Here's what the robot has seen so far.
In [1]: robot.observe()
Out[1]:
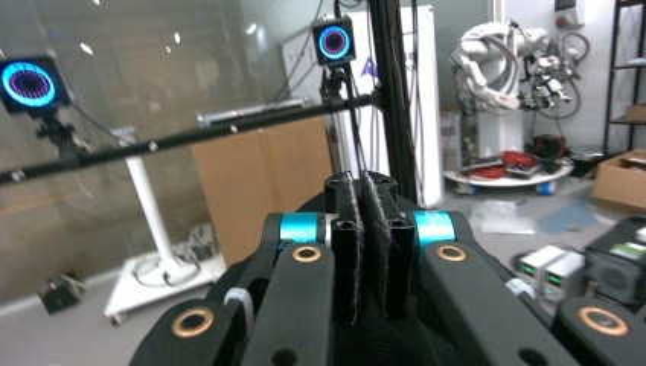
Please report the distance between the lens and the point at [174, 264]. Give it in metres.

2.08 meters

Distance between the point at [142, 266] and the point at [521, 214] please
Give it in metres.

2.58 meters

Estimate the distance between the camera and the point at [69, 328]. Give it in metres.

1.83 meters

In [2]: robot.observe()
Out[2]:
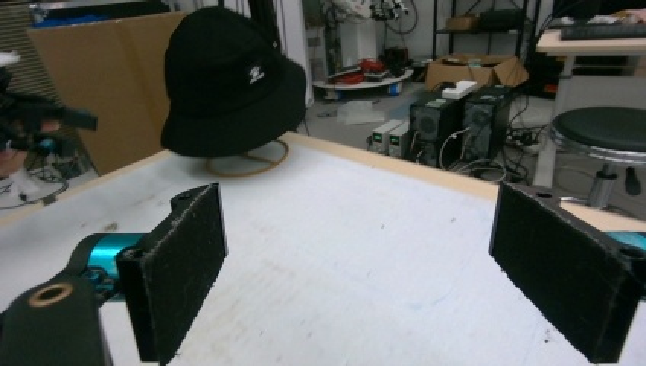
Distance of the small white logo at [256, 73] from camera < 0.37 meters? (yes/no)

no

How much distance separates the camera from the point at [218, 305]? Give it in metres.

0.33 meters

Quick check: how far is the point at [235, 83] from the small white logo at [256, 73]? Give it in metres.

0.04 meters

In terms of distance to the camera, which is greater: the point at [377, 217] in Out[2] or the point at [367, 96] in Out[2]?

the point at [367, 96] in Out[2]

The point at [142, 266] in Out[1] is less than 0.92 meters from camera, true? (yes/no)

no

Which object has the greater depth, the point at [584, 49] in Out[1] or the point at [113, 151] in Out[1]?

the point at [584, 49] in Out[1]

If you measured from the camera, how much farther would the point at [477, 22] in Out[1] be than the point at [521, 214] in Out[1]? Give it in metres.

0.59 meters

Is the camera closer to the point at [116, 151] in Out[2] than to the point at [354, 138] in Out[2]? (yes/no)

yes

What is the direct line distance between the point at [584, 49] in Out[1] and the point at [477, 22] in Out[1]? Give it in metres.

0.82 meters

